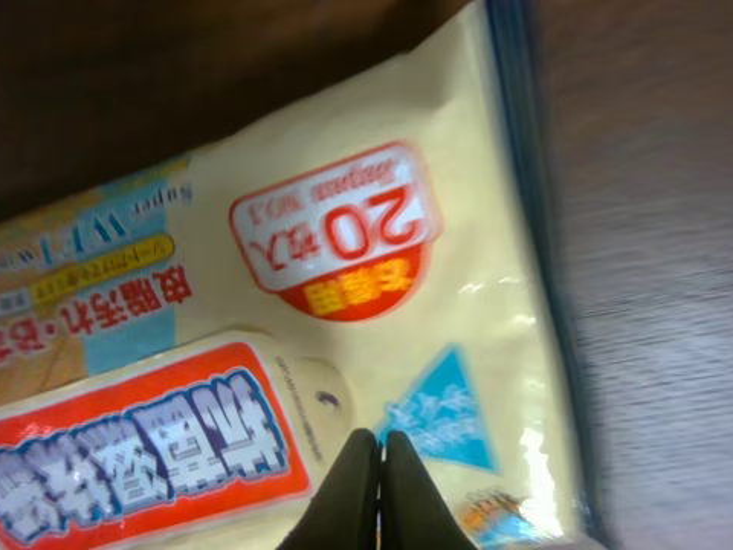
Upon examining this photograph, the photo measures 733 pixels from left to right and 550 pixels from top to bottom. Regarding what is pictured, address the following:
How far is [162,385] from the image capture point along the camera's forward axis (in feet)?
0.37

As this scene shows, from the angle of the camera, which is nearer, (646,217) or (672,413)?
(646,217)

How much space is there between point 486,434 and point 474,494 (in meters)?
0.02

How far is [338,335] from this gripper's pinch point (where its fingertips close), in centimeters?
3.1

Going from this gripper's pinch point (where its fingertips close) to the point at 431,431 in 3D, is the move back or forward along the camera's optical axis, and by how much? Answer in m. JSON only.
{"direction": "forward", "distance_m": 0.033}

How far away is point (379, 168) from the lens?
0.10m

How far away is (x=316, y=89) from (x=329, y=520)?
3.51 inches

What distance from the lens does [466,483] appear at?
136 mm

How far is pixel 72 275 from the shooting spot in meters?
0.11

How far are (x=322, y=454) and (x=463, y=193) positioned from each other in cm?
6.9

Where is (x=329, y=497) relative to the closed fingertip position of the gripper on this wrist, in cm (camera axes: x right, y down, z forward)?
(-0.7, -0.4, -2.8)

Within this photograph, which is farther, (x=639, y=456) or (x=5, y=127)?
(x=639, y=456)

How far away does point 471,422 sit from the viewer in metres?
0.13

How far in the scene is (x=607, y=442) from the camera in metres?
0.14

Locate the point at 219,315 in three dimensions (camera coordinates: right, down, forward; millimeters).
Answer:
(-33, 9, 110)

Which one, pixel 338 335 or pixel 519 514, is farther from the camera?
pixel 519 514

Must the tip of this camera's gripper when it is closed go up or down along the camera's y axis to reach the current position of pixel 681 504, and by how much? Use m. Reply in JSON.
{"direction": "down", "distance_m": 0.037}

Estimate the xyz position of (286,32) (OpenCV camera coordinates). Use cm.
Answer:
(-1.8, -5.3, 10.9)

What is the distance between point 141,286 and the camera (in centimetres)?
10.9

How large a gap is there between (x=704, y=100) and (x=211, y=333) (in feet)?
0.40

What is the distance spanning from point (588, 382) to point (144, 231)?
0.396ft

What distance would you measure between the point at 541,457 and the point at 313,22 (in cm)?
12.4

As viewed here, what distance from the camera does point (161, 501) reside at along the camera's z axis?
0.12 metres

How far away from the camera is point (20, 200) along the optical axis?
13.0cm

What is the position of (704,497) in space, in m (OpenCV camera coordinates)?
(0.104, 0.069, 0.149)
